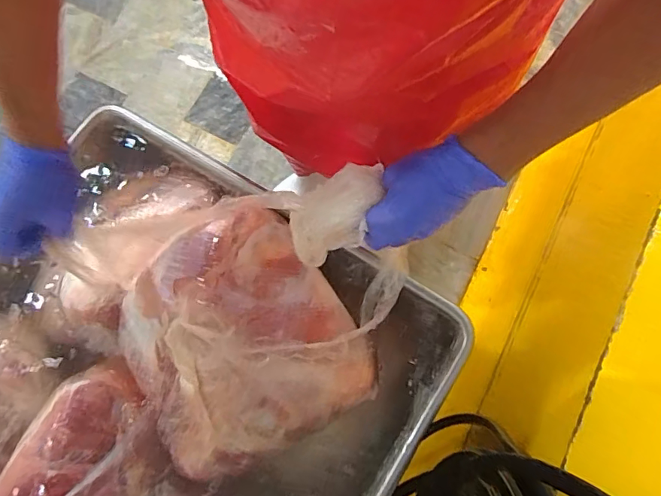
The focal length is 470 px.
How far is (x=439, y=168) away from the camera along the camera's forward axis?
424 millimetres

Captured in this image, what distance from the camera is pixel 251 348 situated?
556 millimetres

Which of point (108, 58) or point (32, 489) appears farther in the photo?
point (108, 58)

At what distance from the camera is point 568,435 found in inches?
23.82

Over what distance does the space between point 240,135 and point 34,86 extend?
41.90 inches

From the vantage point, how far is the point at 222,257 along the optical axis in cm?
59.6

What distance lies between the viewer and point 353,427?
650 mm

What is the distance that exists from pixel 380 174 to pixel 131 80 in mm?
1285

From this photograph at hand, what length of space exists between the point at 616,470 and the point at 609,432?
4.3 centimetres

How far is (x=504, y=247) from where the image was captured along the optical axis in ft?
4.236

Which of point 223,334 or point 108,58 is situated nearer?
point 223,334

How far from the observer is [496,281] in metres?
1.253

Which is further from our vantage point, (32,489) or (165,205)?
(165,205)

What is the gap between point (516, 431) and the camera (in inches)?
29.99

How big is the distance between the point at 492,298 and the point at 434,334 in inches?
25.85

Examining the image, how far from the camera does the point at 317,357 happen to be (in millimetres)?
577

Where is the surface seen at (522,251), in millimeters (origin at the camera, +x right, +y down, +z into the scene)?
(498, 7, 1239)

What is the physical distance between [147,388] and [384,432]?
0.327 meters

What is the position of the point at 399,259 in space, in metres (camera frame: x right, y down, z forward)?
(0.092, 0.015, 0.633)

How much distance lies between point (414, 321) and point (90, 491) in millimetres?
446

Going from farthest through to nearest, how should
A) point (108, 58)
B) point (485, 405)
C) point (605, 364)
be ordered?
point (108, 58) > point (485, 405) > point (605, 364)

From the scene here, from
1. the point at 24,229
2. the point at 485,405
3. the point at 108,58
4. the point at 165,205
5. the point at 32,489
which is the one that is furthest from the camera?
the point at 108,58

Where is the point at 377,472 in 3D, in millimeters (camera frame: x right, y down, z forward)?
(61, 290, 620)
